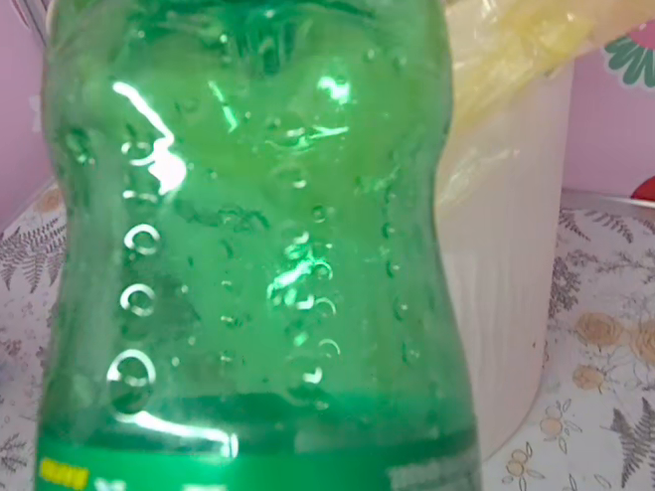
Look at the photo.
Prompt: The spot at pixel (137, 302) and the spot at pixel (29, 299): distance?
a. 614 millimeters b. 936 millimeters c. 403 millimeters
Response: a

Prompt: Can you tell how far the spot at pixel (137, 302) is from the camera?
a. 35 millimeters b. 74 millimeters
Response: b

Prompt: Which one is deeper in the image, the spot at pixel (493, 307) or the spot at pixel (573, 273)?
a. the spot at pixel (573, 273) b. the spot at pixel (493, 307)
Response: a

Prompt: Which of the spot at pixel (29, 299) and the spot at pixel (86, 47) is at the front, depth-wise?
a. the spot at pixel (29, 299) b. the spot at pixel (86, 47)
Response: b

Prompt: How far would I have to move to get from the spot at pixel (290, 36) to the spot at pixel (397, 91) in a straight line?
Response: 15 millimeters

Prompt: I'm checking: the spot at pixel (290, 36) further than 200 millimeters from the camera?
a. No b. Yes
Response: a

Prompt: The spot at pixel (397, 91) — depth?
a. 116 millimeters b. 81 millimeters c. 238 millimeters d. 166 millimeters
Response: b

